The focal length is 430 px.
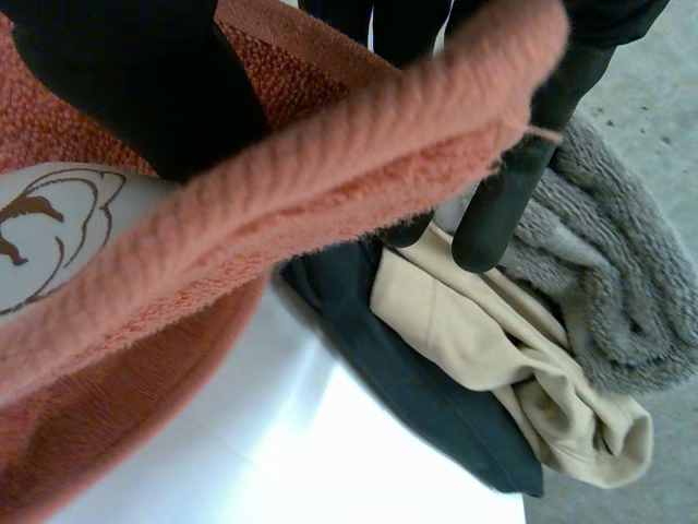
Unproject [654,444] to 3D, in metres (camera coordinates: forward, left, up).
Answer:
(0.803, -0.585, -0.352)

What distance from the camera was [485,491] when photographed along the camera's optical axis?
267 mm

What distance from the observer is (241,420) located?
18.9 centimetres

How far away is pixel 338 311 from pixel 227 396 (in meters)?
0.071

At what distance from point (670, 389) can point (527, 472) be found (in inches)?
3.87

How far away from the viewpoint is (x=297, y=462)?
0.195m

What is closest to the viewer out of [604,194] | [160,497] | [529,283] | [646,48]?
[160,497]

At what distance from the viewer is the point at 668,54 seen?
1.687ft

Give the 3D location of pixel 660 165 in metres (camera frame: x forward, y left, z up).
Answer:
(0.575, -0.426, 0.126)

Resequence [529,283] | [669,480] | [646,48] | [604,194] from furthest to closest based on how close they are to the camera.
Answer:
[669,480], [646,48], [529,283], [604,194]

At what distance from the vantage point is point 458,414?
248mm

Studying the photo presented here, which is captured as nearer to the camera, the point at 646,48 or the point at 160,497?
the point at 160,497

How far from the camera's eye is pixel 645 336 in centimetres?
21.7

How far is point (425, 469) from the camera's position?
244mm

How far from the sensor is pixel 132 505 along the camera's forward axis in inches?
5.68

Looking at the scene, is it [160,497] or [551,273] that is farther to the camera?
[551,273]

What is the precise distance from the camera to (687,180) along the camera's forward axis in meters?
0.576

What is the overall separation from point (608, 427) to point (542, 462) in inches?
1.93

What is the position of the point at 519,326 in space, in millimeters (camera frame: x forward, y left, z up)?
(235, -96, -38)

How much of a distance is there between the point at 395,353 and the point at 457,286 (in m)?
0.050

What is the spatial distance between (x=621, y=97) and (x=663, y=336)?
1.512ft

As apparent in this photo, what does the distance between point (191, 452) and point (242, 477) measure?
0.024m
